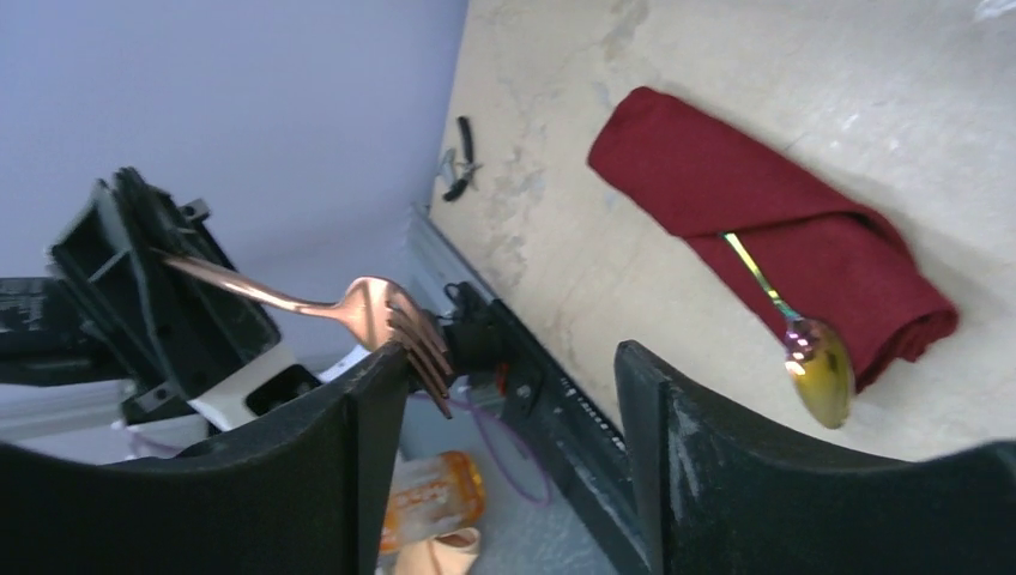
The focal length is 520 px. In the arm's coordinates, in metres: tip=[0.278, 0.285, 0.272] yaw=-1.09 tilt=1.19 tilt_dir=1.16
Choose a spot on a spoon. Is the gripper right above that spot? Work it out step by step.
Spoon: at (816, 362)
Where the gripper would land: (867, 305)
Error right in the image ≈ -0.032 m
Error up in the image ≈ -0.037 m
Image right, in the arm's axes = (cos(yaw), sin(yaw)) = (cos(-1.09), sin(-1.09)) = (0.462, -0.887)
Image up, in the arm's axes = (-sin(yaw), cos(yaw)) = (0.887, 0.462)
Move = error right * image right + error up * image up = -0.032 * (0.462, -0.887) + (-0.037) * (0.887, 0.462) = (-0.048, 0.011) m
Target = tip + move = (0.278, 0.285) + (-0.048, 0.011) = (0.230, 0.296) m
Distance to move = sqrt((-0.048)^2 + 0.011^2) = 0.049 m
Lined up (within 0.02 m)? 0.049 >= 0.02, so no
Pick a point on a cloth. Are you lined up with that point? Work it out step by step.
Cloth: at (707, 180)
Where the gripper would land: (867, 305)
Error right in the image ≈ -0.106 m
Error up in the image ≈ 0.076 m
Image right, in the arm's axes = (cos(yaw), sin(yaw)) = (cos(-1.09), sin(-1.09)) = (0.462, -0.887)
Image up, in the arm's axes = (-sin(yaw), cos(yaw)) = (0.887, 0.462)
Move = error right * image right + error up * image up = -0.106 * (0.462, -0.887) + 0.076 * (0.887, 0.462) = (0.018, 0.129) m
Target = tip + move = (0.278, 0.285) + (0.018, 0.129) = (0.296, 0.414) m
Distance to move = sqrt(0.018^2 + 0.129^2) = 0.130 m
Lined up (within 0.02 m)? 0.130 >= 0.02, so no
